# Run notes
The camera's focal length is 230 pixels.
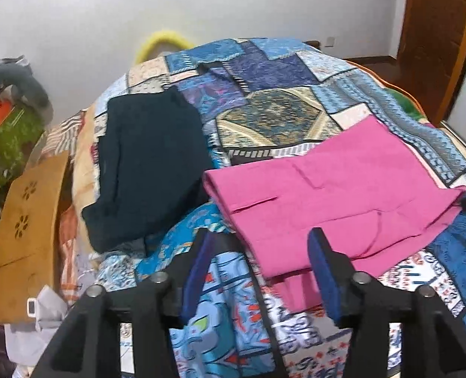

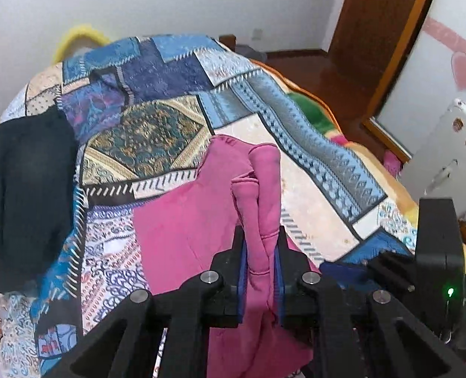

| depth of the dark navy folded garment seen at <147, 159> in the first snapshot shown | 38.1 cm |
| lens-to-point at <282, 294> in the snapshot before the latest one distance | 16.2 cm |
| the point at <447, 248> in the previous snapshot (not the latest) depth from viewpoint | 15.9 cm |
